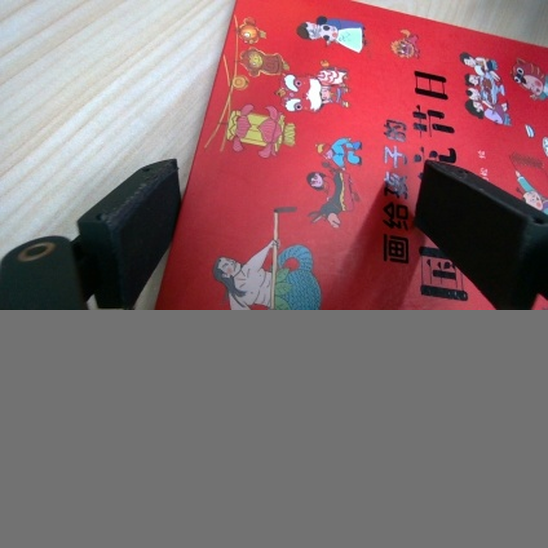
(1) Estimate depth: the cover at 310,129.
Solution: 99 mm.
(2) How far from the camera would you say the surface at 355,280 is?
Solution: 83 mm.
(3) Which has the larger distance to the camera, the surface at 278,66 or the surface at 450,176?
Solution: The surface at 278,66.
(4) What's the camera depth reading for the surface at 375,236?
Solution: 89 mm.
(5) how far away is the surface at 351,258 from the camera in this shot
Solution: 85 mm.
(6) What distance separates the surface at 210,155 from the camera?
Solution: 91 mm.
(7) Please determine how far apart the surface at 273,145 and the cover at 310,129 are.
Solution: 15 mm.
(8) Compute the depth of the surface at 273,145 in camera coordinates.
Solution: 95 mm.
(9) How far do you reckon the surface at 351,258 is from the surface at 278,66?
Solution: 72 mm.
